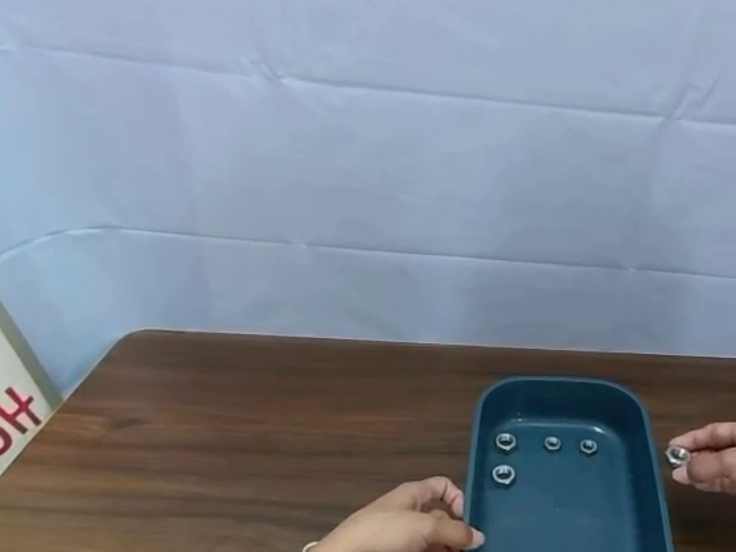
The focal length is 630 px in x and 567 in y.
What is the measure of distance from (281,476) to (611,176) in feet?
1.489

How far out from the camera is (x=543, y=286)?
2.239 ft

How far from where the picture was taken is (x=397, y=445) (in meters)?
0.659

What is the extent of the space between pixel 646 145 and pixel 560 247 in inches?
6.00

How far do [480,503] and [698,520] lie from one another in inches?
8.01

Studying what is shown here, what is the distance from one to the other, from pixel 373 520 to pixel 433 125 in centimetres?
37.2

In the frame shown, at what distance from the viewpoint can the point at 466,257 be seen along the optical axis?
682 mm

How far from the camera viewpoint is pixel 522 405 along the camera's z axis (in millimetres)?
632

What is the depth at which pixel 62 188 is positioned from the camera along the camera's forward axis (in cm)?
73.6

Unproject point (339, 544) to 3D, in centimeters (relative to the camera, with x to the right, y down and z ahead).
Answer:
(-1.8, 20.2, 44.0)

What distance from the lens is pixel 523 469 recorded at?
0.605m

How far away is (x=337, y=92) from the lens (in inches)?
22.99

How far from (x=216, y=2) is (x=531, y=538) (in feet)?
1.854

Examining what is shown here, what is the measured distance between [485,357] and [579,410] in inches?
6.81

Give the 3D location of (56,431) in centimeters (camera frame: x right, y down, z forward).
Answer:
(-30.9, 17.9, 74.7)

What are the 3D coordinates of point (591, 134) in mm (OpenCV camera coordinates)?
(199, -144, 547)

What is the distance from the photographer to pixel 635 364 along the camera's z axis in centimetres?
75.3

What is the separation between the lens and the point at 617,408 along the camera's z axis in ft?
1.996
